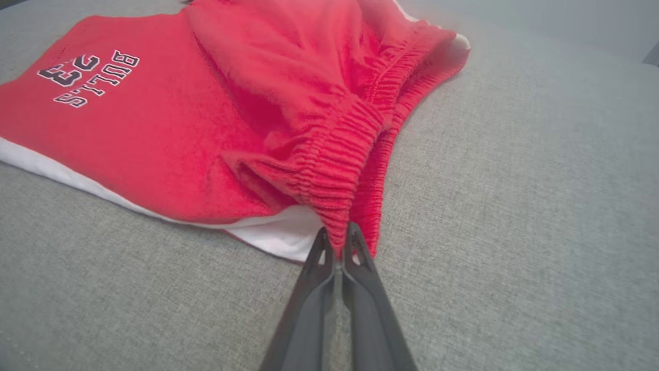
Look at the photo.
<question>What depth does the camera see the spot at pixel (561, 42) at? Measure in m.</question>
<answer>0.24 m</answer>
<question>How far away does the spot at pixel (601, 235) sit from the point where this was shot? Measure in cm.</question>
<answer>11 cm</answer>
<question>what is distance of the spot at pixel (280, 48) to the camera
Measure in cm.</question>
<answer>17 cm</answer>
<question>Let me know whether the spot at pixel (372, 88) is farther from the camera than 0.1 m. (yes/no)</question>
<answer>Yes</answer>
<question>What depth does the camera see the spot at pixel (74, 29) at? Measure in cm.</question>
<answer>23 cm</answer>
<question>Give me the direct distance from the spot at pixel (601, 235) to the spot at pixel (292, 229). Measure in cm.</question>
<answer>14 cm</answer>
